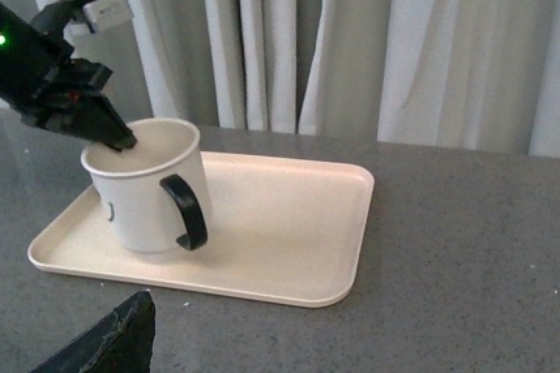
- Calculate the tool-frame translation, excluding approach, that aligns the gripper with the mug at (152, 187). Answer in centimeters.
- left 14.9 centimetres / down 13.3 centimetres
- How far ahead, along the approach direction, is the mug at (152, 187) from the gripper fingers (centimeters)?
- about 28.3 centimetres
